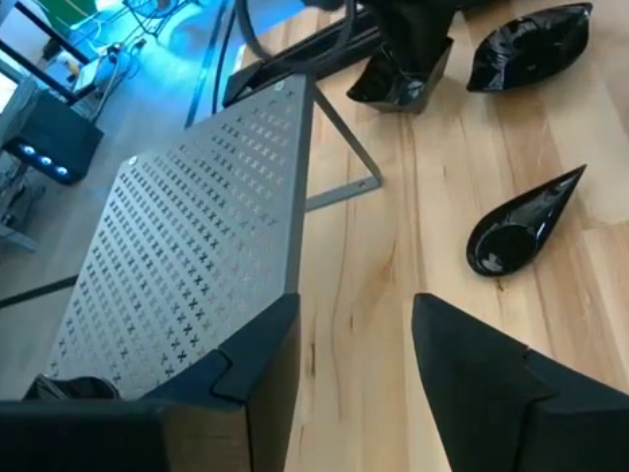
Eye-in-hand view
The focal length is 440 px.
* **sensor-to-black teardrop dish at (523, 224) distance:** 298 millimetres
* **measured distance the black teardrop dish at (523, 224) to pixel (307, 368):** 200 millimetres
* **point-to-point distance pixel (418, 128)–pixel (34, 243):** 3500 millimetres
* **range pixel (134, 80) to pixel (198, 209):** 3894 millimetres
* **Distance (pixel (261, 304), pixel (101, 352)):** 135 millimetres
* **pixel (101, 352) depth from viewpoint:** 289 millimetres
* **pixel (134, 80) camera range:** 3687 millimetres
